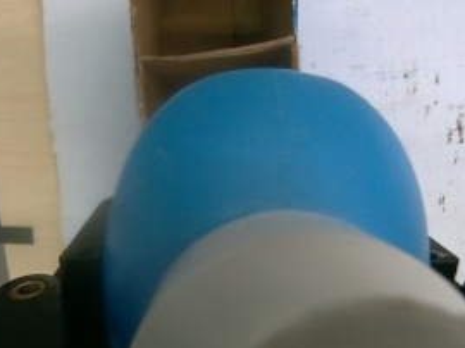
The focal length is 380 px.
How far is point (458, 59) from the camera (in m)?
0.371
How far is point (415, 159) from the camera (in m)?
0.390
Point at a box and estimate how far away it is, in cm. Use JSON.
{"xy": [216, 26], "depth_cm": 37.3}
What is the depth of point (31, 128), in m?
0.415
